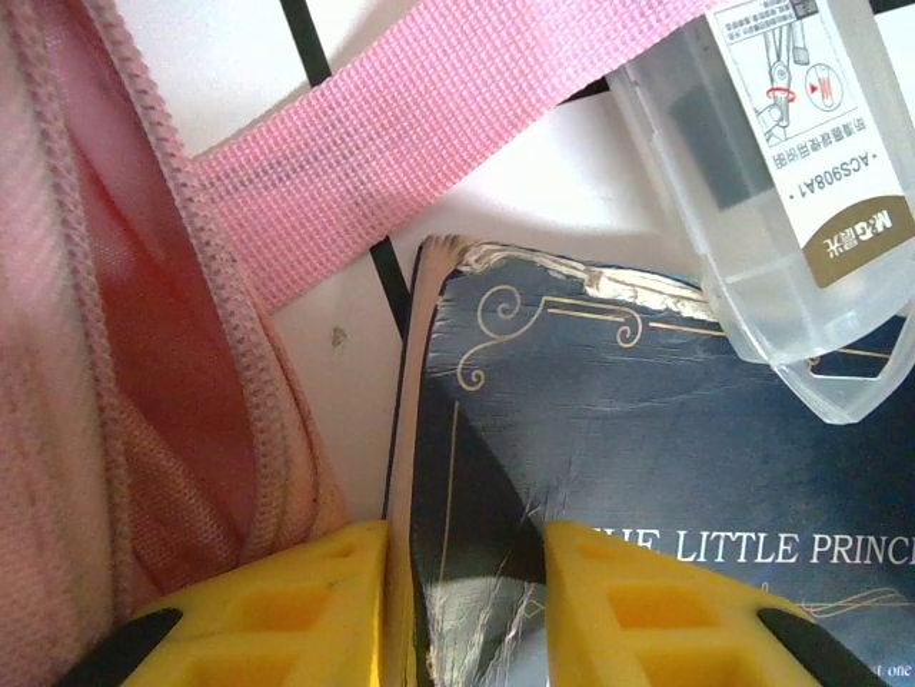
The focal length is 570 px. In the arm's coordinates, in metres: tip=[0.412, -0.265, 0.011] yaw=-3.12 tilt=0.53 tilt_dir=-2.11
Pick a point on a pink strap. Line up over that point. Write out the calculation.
Pink strap: at (429, 129)
Going straight down, the gripper lands at: (463, 553)
Error right in the image ~ -0.008 m
Error up in the image ~ 0.067 m
Image right, in the arm's axes = (cos(yaw), sin(yaw)) = (cos(-3.12), sin(-3.12)) = (-1.000, -0.022)
Image up, in the arm's axes = (-sin(yaw), cos(yaw)) = (0.022, -1.000)
Move = error right * image right + error up * image up = -0.008 * (-1.000, -0.022) + 0.067 * (0.022, -1.000) = (0.009, -0.067) m
Target = tip + move = (0.412, -0.265) + (0.009, -0.067) = (0.421, -0.332) m
Distance to move = sqrt(0.009**2 + (-0.067)**2) = 0.068 m
Lined up to begin with (within 0.02 m)? 0.068 >= 0.02, so no
